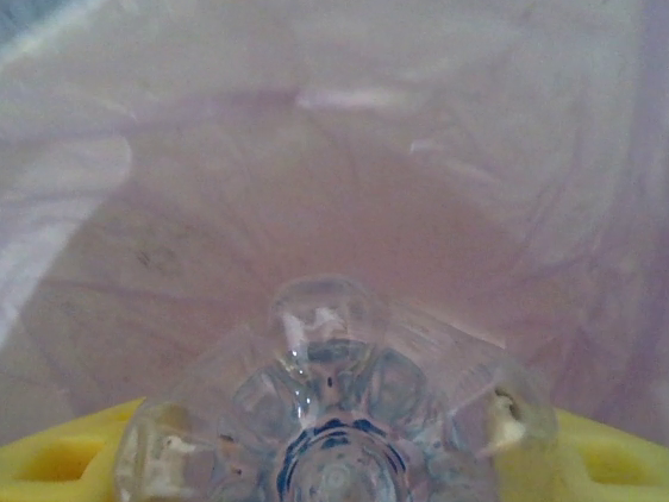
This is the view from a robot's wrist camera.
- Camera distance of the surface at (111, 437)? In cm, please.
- 7.1 cm
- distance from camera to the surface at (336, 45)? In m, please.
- 0.147 m
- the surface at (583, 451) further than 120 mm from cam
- no
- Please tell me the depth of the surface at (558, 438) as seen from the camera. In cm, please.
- 7.2 cm
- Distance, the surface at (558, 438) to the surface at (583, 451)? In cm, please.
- 0.4 cm
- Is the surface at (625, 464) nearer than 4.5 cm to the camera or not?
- no
